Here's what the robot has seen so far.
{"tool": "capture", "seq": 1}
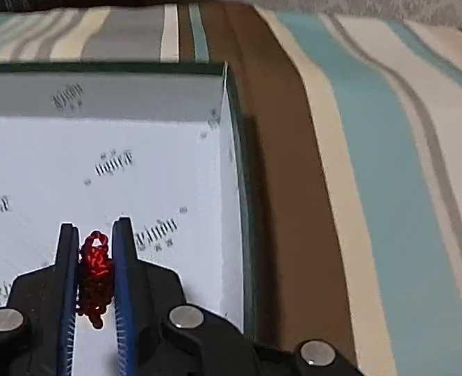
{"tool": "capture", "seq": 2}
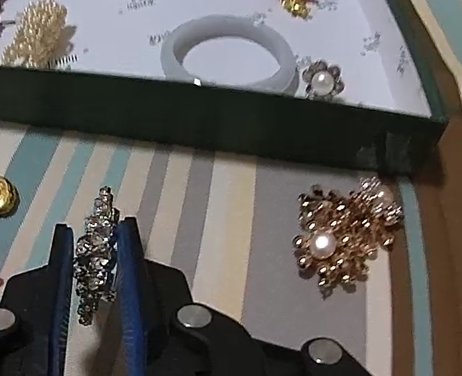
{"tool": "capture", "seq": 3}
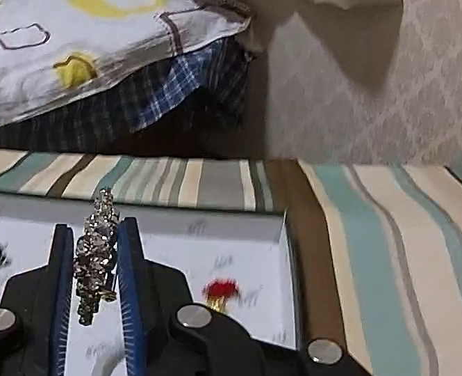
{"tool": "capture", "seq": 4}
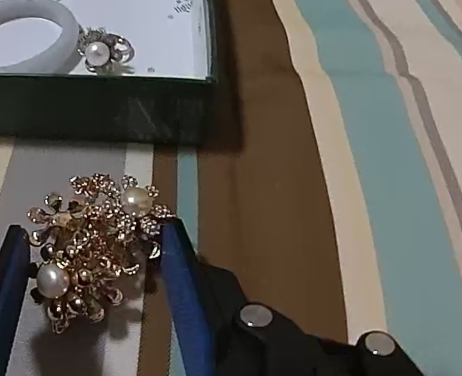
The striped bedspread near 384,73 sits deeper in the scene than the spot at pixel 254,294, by 7.5 cm.
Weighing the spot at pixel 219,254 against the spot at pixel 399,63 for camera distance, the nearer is the spot at pixel 219,254.
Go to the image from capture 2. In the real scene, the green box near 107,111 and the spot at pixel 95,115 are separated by 0.7 cm, point to point.
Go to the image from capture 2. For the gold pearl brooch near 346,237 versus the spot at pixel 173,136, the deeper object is the spot at pixel 173,136.
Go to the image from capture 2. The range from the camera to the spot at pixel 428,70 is 18.1 cm.
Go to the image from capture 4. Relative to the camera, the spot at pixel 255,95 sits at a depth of 18.5 cm.
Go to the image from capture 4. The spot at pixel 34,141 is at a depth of 15.5 cm.
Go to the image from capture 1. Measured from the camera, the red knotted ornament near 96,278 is 11.2 cm away.
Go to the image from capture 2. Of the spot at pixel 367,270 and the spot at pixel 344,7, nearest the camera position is the spot at pixel 367,270.
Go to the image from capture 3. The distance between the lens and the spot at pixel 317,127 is 100.6 cm.
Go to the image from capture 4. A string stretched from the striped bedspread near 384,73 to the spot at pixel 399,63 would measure 1.7 cm.
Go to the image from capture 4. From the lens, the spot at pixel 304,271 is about 14.4 cm away.
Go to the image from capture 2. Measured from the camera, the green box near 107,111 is 16.5 cm away.
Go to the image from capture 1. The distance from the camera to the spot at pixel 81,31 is 26.8 cm.
